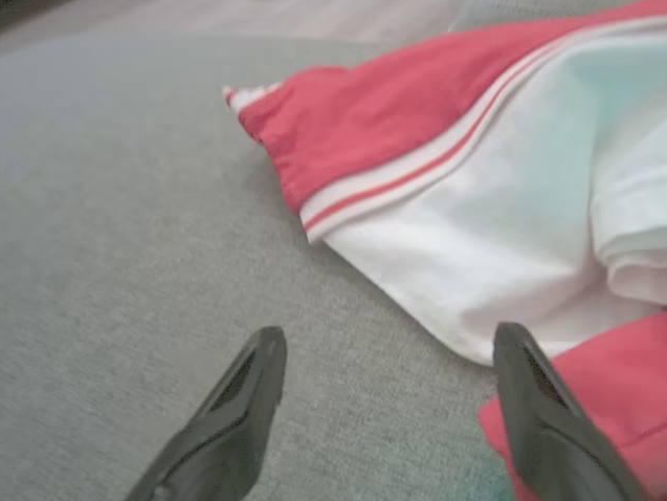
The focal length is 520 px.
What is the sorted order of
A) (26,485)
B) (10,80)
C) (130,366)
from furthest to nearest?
(10,80)
(130,366)
(26,485)

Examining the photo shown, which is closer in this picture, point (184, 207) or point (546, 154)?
point (546, 154)

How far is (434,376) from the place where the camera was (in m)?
0.146

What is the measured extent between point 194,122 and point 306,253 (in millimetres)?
139

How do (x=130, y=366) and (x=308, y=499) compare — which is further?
(x=130, y=366)

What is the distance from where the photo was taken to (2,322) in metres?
0.202

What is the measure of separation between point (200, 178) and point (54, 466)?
0.137m

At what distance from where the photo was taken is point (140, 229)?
0.744 ft

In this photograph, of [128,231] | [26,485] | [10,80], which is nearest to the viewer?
[26,485]

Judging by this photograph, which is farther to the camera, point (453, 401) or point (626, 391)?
point (453, 401)

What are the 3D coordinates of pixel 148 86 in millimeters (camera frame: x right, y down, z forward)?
(-117, -104, 352)

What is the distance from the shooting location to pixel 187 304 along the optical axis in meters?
0.188

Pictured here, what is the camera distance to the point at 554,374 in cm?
8.3

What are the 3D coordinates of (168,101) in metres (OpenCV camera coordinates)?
(-0.097, -0.087, 0.325)

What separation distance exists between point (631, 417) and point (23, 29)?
224.2 centimetres

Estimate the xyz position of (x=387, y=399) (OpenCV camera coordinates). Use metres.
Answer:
(0.015, 0.043, 0.144)

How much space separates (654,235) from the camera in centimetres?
11.7

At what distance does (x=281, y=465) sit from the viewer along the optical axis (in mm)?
137

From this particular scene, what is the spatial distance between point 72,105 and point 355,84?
0.218 m

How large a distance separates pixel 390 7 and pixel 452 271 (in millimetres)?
1559

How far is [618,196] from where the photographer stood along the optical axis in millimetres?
128

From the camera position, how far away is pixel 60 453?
15.6 cm

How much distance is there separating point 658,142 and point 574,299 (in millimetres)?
48
